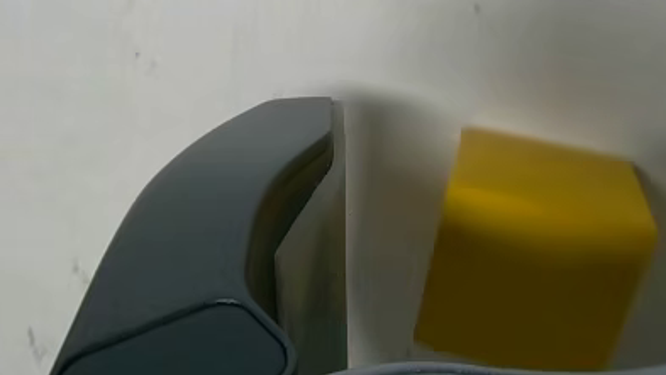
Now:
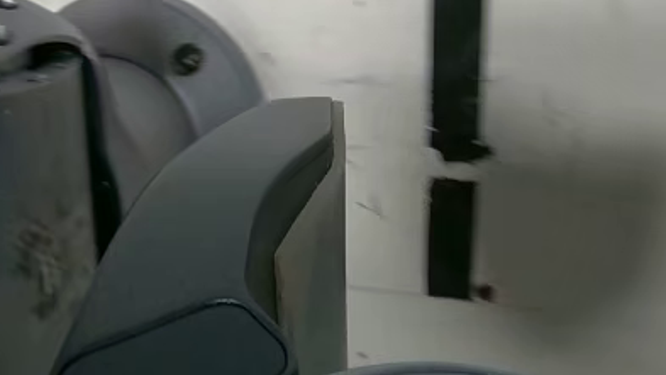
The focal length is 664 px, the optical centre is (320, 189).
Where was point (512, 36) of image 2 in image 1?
out of view
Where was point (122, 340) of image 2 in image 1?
on the gripper
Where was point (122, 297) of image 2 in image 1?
on the gripper
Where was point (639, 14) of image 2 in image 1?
hidden
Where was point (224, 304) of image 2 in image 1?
on the gripper
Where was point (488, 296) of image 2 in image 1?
out of view
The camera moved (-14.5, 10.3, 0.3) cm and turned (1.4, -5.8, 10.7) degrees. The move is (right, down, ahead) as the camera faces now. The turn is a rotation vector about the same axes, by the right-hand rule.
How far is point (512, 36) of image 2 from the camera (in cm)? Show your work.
Same point in image 1: out of view, so can't triangulate
Depth ~ 22.6 cm
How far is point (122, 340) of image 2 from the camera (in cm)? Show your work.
Same point in image 1: it moves with the camera, so can't triangulate
Depth ~ 7.4 cm
